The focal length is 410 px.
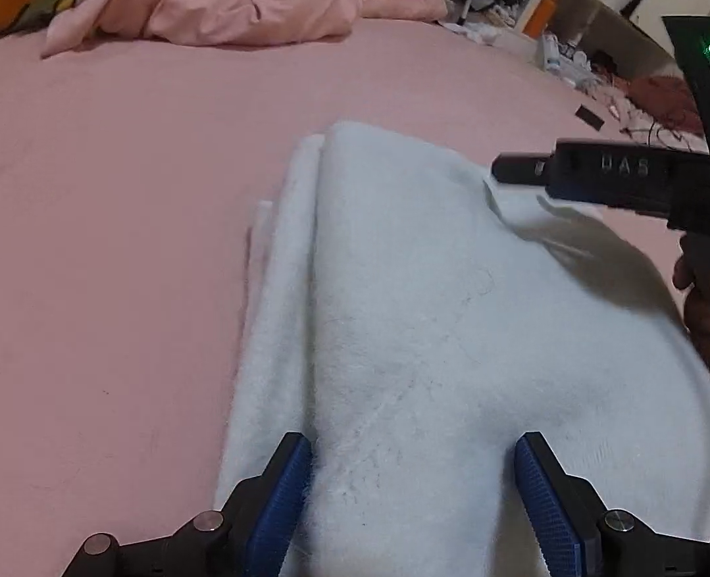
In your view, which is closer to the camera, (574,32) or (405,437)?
(405,437)

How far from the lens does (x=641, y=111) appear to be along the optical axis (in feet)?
3.299

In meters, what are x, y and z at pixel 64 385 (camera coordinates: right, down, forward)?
(-0.115, 0.033, 0.125)

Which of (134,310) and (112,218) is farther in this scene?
(112,218)

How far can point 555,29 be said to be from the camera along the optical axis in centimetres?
131.1

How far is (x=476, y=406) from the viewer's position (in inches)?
4.34

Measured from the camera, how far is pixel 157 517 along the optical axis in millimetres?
106

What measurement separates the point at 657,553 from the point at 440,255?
4.75 inches

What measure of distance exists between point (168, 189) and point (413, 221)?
151 millimetres

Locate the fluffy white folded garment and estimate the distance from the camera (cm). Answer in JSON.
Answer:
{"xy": [447, 351], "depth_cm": 12.0}

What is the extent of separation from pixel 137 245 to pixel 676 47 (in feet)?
0.906

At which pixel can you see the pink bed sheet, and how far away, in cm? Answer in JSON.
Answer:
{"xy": [85, 219], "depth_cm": 18.4}

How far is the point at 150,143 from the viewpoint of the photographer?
0.245m

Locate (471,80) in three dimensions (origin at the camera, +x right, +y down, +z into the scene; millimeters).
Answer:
(191, -374, 627)

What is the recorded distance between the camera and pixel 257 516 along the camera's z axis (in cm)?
7.1

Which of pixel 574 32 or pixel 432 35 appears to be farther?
pixel 574 32

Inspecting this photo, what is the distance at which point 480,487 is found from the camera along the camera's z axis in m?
0.098

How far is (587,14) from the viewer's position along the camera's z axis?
118.6 cm

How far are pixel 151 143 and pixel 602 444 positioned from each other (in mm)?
306
